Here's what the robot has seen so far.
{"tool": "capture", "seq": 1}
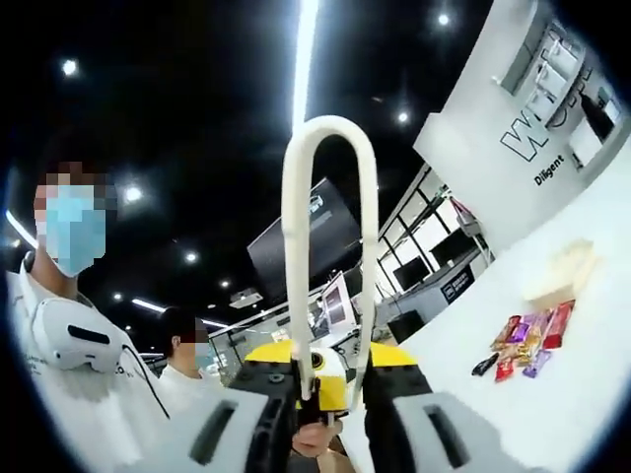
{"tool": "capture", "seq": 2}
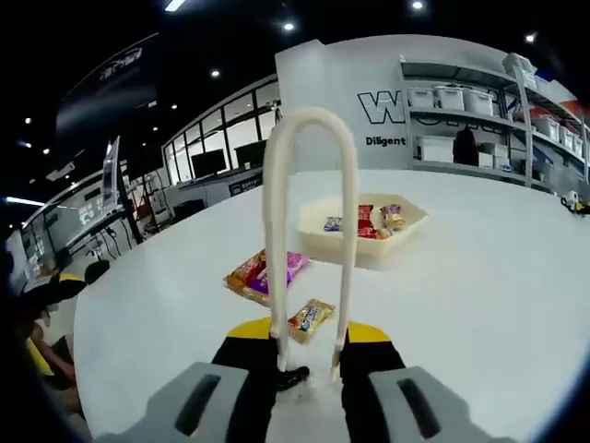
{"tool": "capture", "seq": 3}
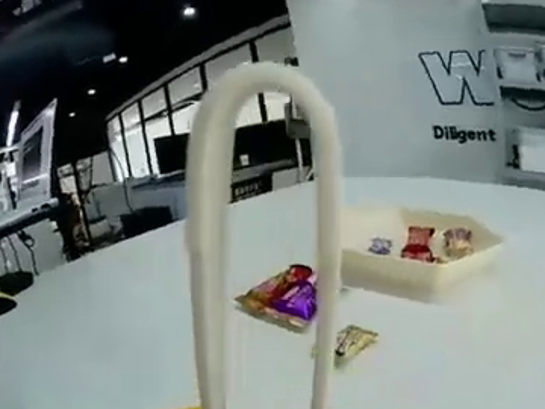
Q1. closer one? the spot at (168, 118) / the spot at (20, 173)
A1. The spot at (20, 173) is the nearer one.

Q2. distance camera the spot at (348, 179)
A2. Approximately 1.10m.

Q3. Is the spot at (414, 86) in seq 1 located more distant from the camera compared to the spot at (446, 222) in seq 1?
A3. No

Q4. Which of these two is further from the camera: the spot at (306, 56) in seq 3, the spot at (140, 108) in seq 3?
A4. The spot at (140, 108) in seq 3 is the more distant one.

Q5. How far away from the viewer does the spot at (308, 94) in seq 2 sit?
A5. 2.10m.

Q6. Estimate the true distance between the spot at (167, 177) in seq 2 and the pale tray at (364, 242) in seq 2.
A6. 6.23m or so.

